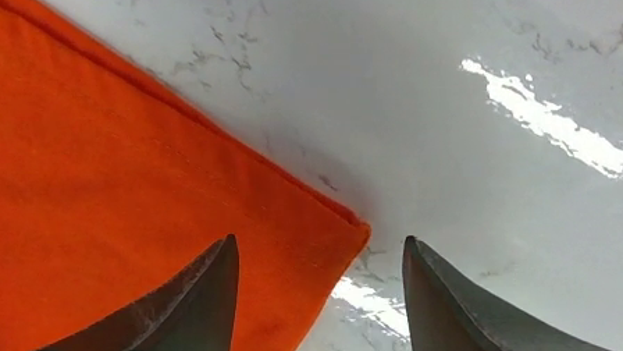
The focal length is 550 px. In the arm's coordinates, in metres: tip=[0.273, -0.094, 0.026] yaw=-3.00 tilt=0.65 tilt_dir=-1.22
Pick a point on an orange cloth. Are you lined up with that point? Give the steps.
Orange cloth: pixel (54, 183)
Spot straight below the gripper: (326, 237)
Gap right in the image ≈ -0.086 m
Gap up in the image ≈ 0.014 m
Image right, in the arm's axes = (cos(yaw), sin(yaw)) = (cos(-3.00), sin(-3.00)) = (-0.990, -0.141)
Image up, in the arm's axes = (-sin(yaw), cos(yaw)) = (0.141, -0.990)
Move = gap right × image right + gap up × image up = -0.086 × (-0.990, -0.141) + 0.014 × (0.141, -0.990) = (0.087, -0.002) m
New position = tip + move = (0.273, -0.094) + (0.087, -0.002) = (0.360, -0.096) m
Distance to move = √(0.087² + (-0.002)²) = 0.087 m
Lined up (within 0.02 m)? 0.087 ≥ 0.02, so no
